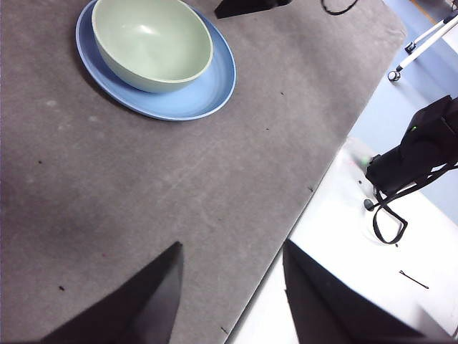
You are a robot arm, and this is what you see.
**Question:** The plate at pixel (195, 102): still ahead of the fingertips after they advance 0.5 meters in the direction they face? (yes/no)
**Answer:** No

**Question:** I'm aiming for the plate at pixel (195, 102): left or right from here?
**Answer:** Left.

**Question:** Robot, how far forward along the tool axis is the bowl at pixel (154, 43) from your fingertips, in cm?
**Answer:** That'd be 36.7 centimeters.

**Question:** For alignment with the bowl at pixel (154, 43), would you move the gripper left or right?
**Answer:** Left, I think.

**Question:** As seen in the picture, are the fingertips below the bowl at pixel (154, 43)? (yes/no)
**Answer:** Yes.

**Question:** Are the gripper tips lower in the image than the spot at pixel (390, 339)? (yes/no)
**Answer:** No.

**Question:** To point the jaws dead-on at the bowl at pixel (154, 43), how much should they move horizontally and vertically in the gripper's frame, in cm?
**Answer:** Shift 10.8 centimeters to the left and 8.0 centimeters up.

